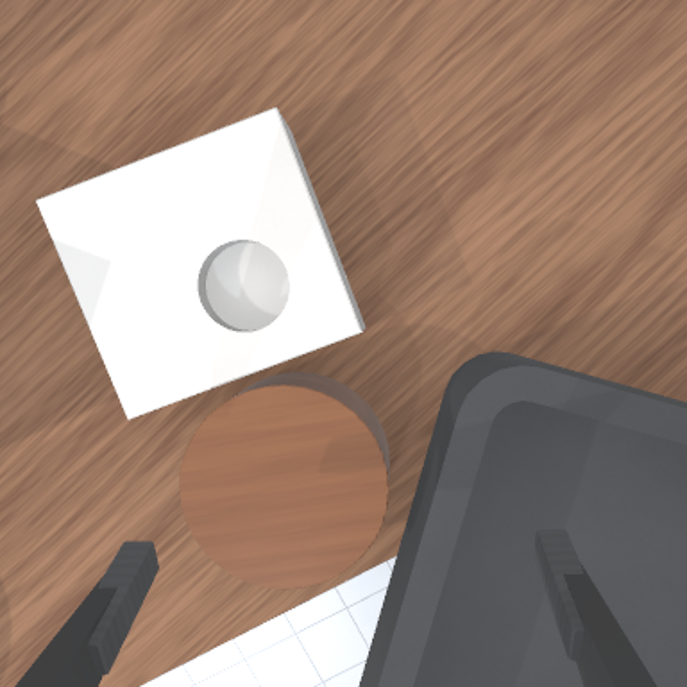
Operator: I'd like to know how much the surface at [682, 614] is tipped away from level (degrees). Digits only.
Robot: 0
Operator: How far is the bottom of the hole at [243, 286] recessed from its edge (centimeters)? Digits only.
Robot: 0.7
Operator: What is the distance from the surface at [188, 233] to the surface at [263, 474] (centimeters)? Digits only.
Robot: 6.7
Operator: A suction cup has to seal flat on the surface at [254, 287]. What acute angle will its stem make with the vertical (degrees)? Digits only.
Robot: 0
